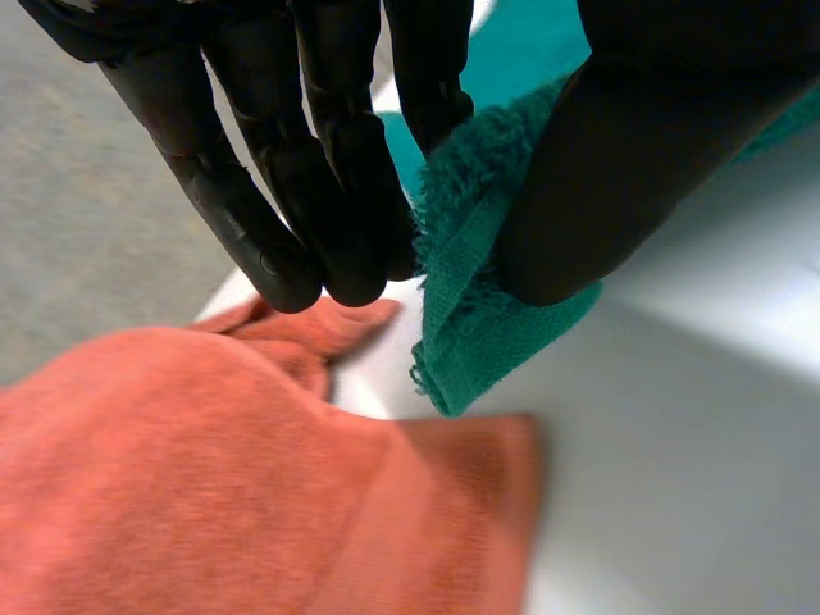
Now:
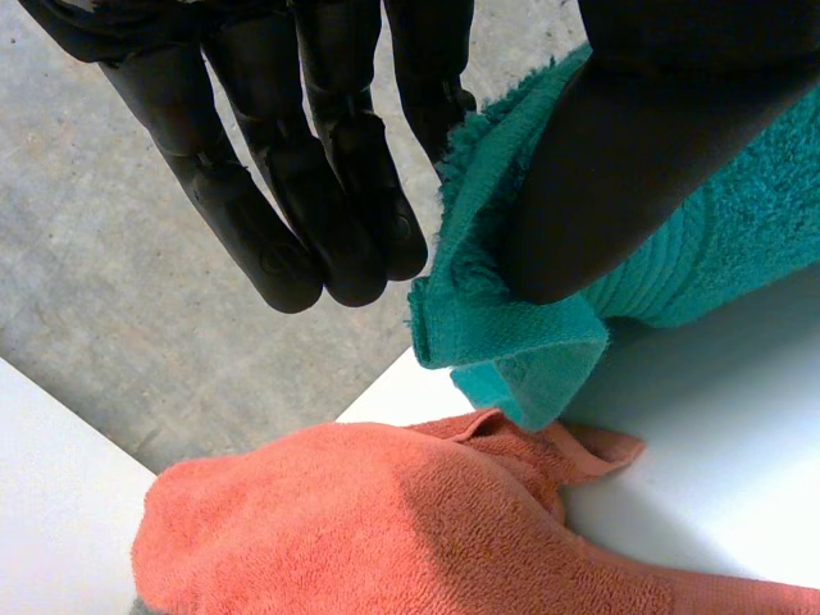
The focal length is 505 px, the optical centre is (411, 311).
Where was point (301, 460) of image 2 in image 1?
[67, 374]
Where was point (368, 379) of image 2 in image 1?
[214, 285]
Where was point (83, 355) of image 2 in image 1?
out of view
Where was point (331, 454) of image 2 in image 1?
[96, 363]
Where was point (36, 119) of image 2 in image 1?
out of view
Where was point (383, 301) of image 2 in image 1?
hidden
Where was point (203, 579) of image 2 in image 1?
out of view
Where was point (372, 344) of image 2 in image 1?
[211, 248]
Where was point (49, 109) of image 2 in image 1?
out of view
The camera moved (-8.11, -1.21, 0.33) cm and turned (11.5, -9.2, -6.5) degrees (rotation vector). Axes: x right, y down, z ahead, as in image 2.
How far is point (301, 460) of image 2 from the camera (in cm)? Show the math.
Same point in image 1: (67, 374)
Lens distortion: small
Without the rotation = (67, 374) rotated by (-11.5, 9.2, 6.5) degrees = (155, 436)
Disparity in x = 155 − 301 = -146 px
Pixels from centre = 155 − 411 = -256 px
Depth = (focal length × move right − pixels from centre × move ahead) ÷ disparity = (505 × (-8.11) − (-256) × 0.33) ÷ (-146) = (-4095.55 − (-84.48)) ÷ (-146) = -4011.07 ÷ (-146) = 27.5 cm
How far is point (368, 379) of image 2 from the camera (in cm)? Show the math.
Same point in image 1: (214, 285)
Lens distortion: small
Without the rotation = (214, 285) rotated by (-11.5, 9.2, 6.5) degrees = (300, 369)
Disparity in x = 300 − 368 = -68 px
Pixels from centre = 300 − 411 = -111 px
Depth = (focal length × move right − pixels from centre × move ahead) ÷ disparity = (505 × (-8.11) − (-111) × 0.33) ÷ (-68) = (-4095.55 − (-36.63)) ÷ (-68) = -4058.92 ÷ (-68) = 59.7 cm
